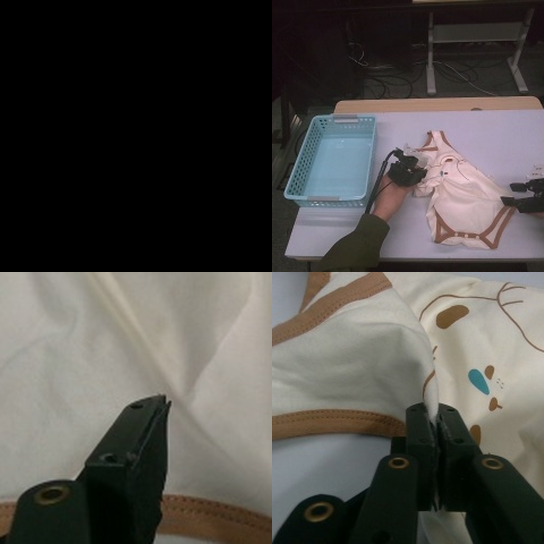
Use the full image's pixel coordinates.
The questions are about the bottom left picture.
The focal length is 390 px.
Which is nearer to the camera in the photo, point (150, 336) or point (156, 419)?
point (156, 419)

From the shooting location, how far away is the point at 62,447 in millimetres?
129

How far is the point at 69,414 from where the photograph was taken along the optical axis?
0.13 metres

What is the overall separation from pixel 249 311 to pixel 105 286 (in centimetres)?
6.2

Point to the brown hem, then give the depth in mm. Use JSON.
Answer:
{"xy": [219, 514], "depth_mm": 101}

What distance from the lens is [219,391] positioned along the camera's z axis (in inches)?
5.07

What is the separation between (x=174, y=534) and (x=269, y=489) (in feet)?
0.09

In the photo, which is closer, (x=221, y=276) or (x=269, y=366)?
(x=269, y=366)

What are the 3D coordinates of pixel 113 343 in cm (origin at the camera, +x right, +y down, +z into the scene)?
(-0.7, -2.4, 14.9)

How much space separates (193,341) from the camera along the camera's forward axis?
0.14 metres

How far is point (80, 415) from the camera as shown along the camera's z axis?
132mm

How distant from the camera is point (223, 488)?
0.11m

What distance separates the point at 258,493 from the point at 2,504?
0.256 ft

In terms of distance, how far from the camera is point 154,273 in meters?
0.16

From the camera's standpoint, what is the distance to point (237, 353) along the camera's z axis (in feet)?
0.44

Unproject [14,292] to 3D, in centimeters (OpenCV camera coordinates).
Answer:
(-5.4, -5.3, 19.1)

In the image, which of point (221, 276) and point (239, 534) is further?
point (221, 276)
